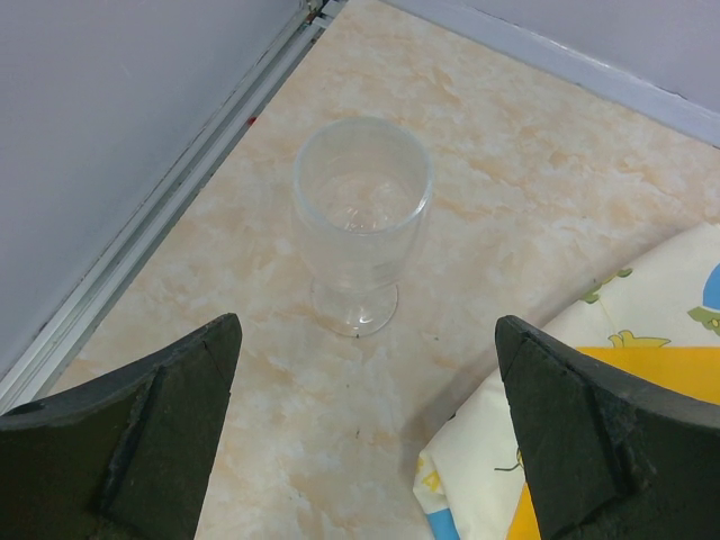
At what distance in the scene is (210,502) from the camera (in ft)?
0.97

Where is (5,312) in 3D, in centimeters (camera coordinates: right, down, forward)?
(-27.1, 3.1, 32.6)

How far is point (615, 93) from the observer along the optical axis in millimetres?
431

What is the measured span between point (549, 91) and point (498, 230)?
0.17 metres

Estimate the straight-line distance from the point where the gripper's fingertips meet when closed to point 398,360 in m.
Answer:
0.19

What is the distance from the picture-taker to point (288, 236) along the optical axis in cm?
36.3

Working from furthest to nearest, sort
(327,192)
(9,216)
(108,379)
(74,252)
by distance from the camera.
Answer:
(74,252), (9,216), (327,192), (108,379)

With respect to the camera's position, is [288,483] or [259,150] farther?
[259,150]

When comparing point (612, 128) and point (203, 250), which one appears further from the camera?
point (612, 128)

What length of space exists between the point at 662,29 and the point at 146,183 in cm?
48.3

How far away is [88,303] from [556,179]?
416 mm

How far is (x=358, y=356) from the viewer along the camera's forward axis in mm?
332

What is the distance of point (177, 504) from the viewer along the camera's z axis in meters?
0.10

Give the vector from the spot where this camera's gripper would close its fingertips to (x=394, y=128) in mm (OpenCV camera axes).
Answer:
(11, -80, 39)

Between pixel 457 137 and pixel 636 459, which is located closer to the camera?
pixel 636 459

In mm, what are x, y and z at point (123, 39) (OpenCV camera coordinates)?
(-176, -167, 315)

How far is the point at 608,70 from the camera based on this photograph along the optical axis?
1.424ft

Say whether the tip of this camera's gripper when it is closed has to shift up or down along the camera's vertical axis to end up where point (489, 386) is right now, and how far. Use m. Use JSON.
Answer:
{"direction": "down", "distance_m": 0.060}

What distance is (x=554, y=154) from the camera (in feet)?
1.32

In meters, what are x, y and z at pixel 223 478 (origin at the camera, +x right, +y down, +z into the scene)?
(-0.098, 0.143, 0.300)

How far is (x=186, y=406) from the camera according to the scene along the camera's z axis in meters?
0.11

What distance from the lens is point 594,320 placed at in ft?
1.03

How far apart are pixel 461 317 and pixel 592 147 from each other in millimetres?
213

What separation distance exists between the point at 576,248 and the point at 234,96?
359 mm

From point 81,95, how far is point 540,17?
411 millimetres

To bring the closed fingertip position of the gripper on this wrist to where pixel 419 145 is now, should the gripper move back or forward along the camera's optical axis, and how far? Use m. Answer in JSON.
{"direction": "forward", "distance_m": 0.038}

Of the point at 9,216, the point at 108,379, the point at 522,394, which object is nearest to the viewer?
the point at 108,379
